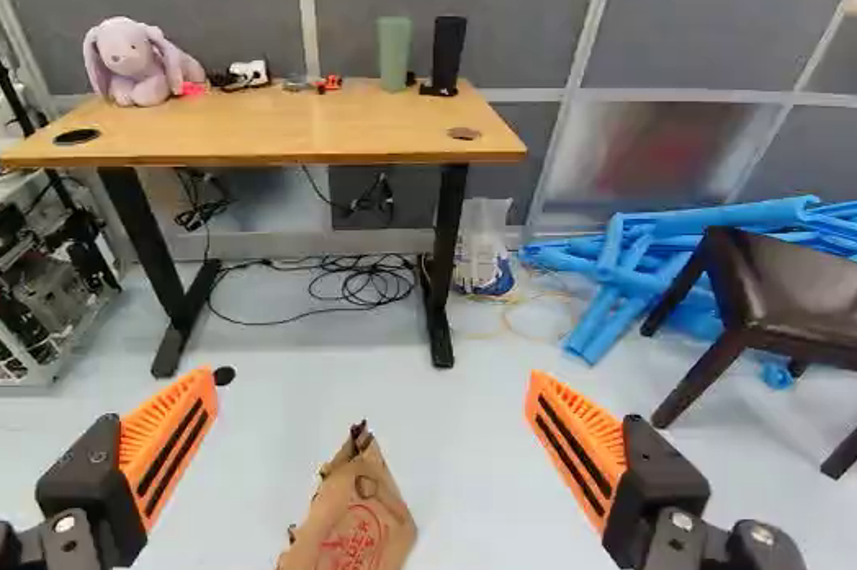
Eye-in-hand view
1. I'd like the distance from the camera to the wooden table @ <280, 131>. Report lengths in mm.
868 mm
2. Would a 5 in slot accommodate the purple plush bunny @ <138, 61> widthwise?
No
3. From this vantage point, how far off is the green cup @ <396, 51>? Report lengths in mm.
1068 mm
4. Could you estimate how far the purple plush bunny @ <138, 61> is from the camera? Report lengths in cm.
93.6 cm
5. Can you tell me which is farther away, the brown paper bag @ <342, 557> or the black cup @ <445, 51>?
The black cup
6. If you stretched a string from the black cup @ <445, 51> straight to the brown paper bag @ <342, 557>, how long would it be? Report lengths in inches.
49.4 in
